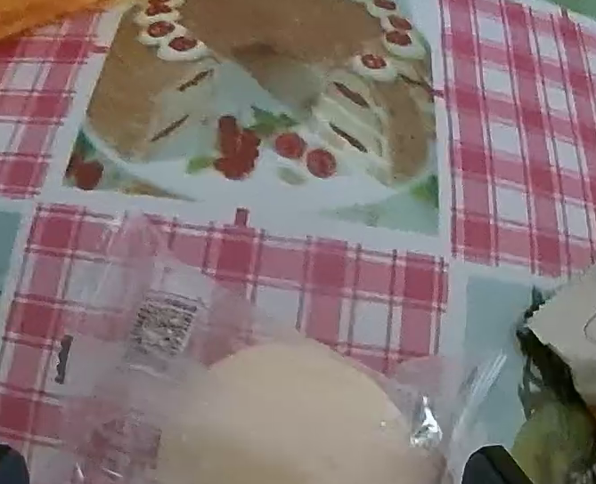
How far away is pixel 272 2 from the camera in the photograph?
190 mm

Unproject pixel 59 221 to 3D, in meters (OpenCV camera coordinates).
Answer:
(-0.069, -0.007, 0.149)

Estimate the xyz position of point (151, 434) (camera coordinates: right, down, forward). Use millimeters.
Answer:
(-27, 36, 95)

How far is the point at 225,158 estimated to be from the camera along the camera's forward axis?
162mm

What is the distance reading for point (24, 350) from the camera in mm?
133

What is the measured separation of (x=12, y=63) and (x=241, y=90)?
8.5 cm

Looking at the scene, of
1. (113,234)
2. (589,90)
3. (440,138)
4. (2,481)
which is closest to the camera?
(2,481)

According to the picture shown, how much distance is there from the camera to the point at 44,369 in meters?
0.13

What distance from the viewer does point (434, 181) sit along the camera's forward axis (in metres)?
0.17

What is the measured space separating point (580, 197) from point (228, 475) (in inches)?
5.92

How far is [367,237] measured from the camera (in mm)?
157

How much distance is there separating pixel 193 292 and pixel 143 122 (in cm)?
5.9

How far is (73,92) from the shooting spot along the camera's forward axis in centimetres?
16.8

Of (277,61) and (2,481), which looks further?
(277,61)

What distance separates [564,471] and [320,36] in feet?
0.54

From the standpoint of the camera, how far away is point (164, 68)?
0.17 m

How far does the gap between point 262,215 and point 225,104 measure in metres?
0.04

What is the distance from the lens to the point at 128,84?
17.1 cm

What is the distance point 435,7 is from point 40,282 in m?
0.17

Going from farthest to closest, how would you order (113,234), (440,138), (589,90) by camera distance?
(589,90), (440,138), (113,234)

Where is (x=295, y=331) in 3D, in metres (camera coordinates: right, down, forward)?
(-0.001, 0.024, 0.145)

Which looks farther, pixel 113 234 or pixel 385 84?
pixel 385 84
